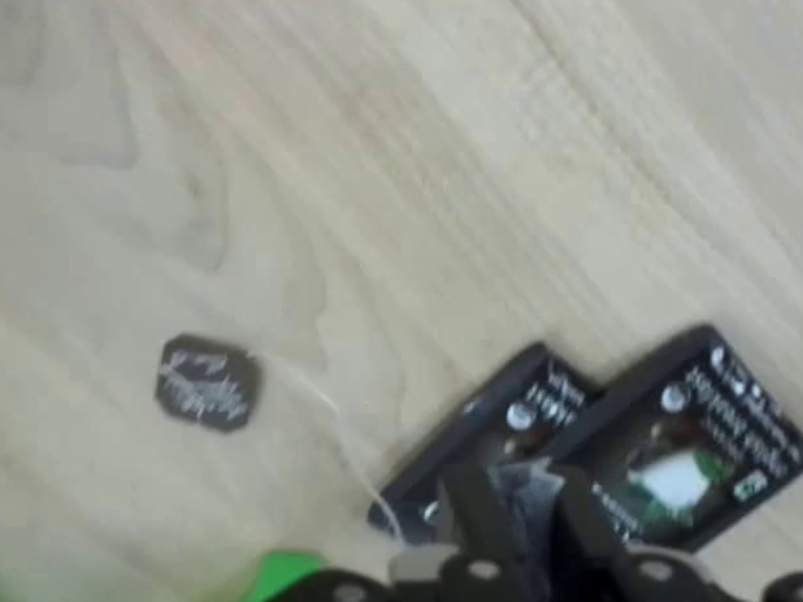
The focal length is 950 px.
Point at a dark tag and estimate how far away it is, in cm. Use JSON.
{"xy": [211, 384], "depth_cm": 26.4}
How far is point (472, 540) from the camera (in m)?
0.140
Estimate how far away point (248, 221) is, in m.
0.243
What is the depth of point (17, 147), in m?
0.234
